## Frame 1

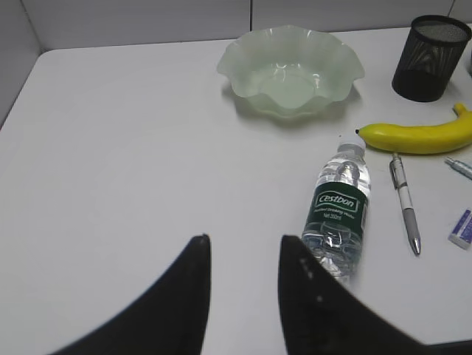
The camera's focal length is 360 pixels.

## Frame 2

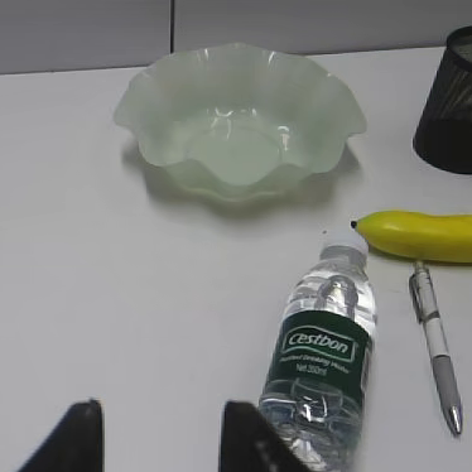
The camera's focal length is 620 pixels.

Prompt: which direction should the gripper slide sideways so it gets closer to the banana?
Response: right

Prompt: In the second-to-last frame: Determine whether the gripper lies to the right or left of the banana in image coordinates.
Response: left

